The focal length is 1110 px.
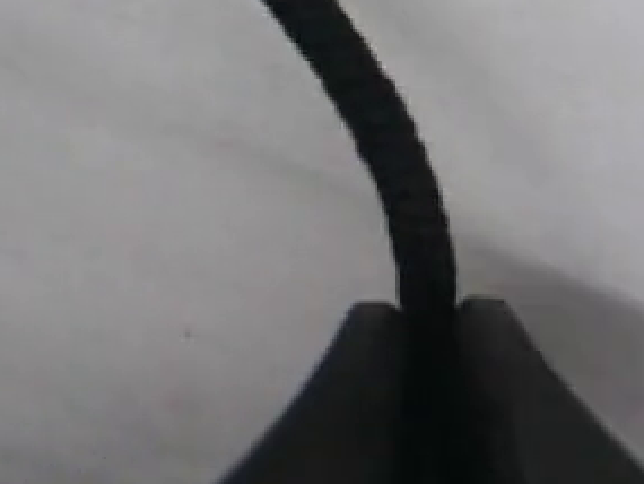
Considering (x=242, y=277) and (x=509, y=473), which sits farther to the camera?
(x=242, y=277)

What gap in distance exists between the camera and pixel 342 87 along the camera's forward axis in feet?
0.411

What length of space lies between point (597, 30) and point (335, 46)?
0.050 meters

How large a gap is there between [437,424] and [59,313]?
0.233 ft

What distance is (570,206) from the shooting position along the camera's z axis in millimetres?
161

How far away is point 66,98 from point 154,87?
1.3 cm

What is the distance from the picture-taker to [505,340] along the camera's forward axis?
10.6 cm

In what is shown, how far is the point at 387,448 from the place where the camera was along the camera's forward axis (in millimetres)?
87

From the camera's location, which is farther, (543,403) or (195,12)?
(195,12)

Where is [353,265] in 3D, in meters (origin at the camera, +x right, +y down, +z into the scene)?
(0.005, 0.003, 0.166)

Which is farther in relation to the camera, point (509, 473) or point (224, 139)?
point (224, 139)

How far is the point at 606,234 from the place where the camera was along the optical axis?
0.530 feet

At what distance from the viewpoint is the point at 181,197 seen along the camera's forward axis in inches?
6.56

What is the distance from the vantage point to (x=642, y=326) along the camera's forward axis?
16.3cm

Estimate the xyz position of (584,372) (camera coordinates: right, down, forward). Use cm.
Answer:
(3.9, 1.9, 16.5)

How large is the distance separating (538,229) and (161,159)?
0.186 ft

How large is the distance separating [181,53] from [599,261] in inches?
2.70

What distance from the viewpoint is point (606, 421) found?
16.7cm

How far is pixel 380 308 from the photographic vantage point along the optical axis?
4.60 inches

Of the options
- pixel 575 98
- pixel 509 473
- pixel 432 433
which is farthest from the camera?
pixel 575 98

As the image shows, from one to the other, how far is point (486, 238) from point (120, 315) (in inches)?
2.19

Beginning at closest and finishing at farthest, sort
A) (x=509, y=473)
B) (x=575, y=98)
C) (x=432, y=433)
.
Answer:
(x=509, y=473) < (x=432, y=433) < (x=575, y=98)

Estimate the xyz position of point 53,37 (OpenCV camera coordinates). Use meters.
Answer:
(-0.039, -0.030, 0.164)
